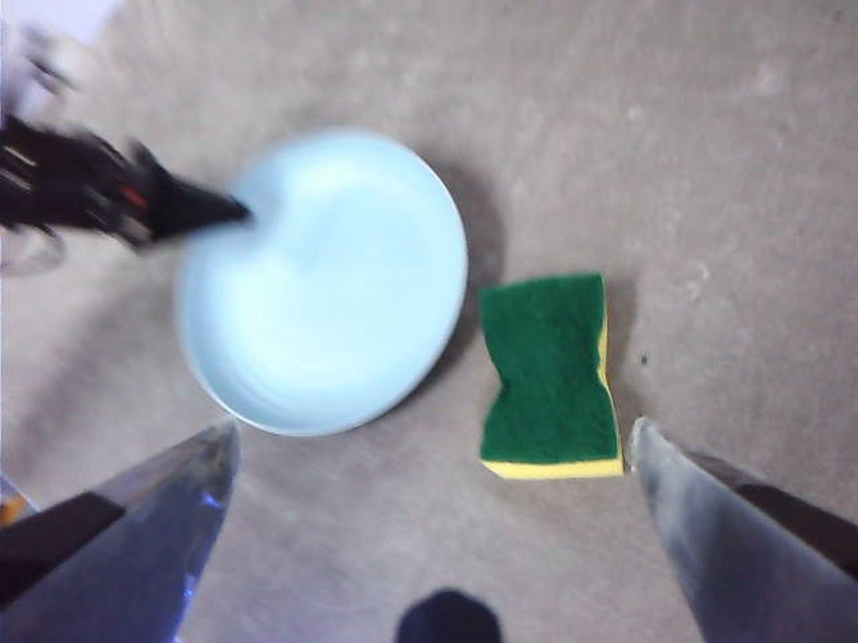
Where does the sponge at [550, 377] sit, left or right, with respect to the gripper?
A) right
B) left
-> A
How far are the tips of the gripper jaws from the plate at [329, 287]?
A) 72.0cm
B) 46.3cm
C) 29.8cm
D) 111.9cm
-> C
How far must you still advance to be level with the sponge at [550, 377]?
A) 24.2cm
B) 15.5cm
-> B
